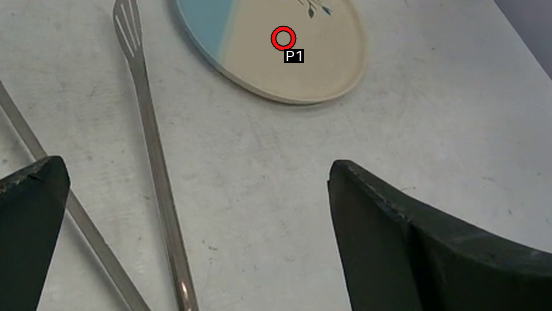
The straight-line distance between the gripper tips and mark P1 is 324mm.
